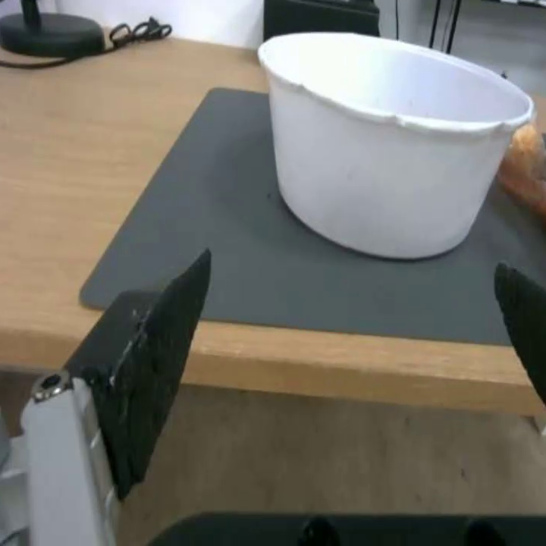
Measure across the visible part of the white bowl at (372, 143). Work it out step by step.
Actual span ≈ 17.6 cm
Opposite edges: (270, 114), (493, 178)
Apparent span = sqrt((493 - 270)^2 + (178 - 114)^2) = 232 px
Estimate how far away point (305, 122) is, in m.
0.26
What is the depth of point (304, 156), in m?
0.28
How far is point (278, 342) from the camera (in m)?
0.23
